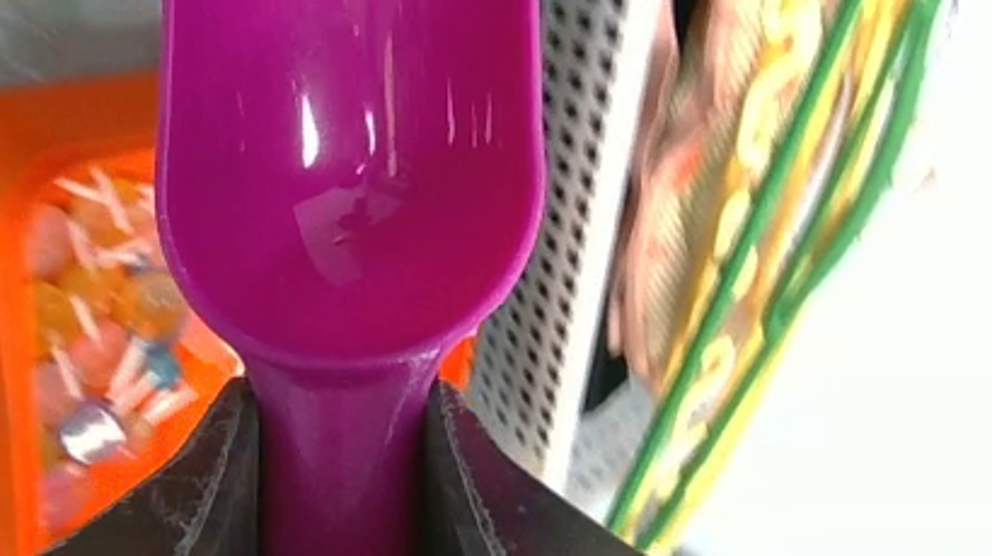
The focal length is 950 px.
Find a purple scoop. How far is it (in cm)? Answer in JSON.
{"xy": [344, 49], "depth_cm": 11.4}
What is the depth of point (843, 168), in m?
0.394
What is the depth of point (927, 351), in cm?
55.0
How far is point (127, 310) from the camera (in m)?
0.315
